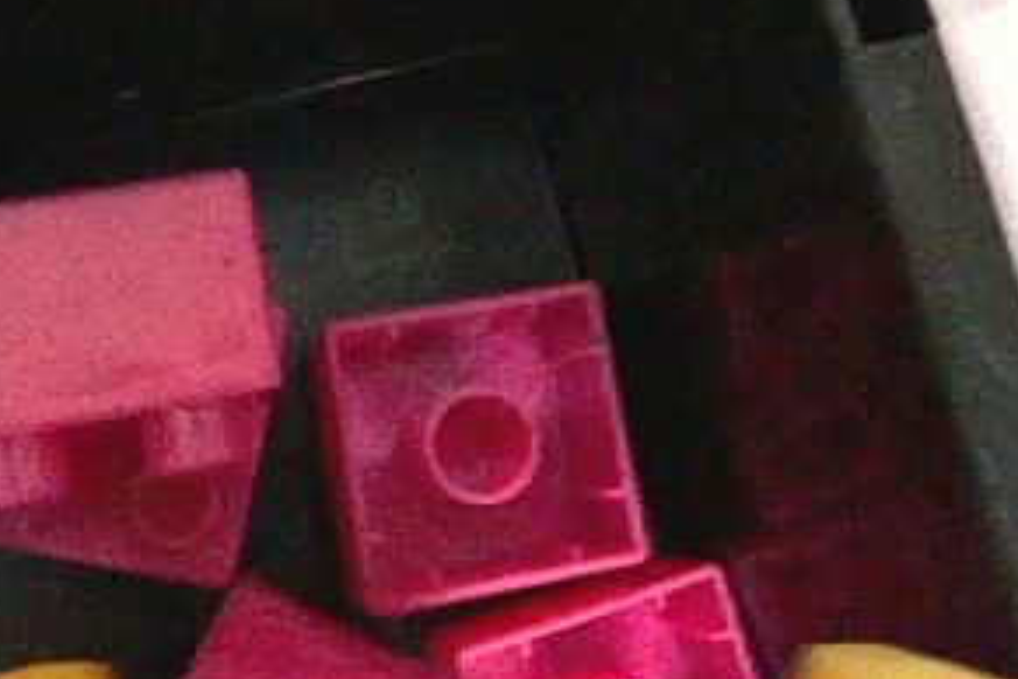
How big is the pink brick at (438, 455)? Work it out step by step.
Actual span: about 3.2 cm
Endpoints: (335, 474), (620, 422)
Span in the image = sqrt((620 - 335)^2 + (474 - 422)^2) = 290 px
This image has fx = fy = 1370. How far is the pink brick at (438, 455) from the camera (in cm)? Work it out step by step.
Distance from the camera = focal length * actual span / span in the image = 1370 * 3.2 / 290 = 15.1 cm
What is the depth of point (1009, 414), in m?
0.106
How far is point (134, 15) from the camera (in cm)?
13.3
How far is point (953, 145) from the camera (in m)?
0.109
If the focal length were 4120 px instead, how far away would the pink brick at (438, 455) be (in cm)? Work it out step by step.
Distance from the camera = focal length * actual span / span in the image = 4120 * 3.2 / 290 = 45.5 cm
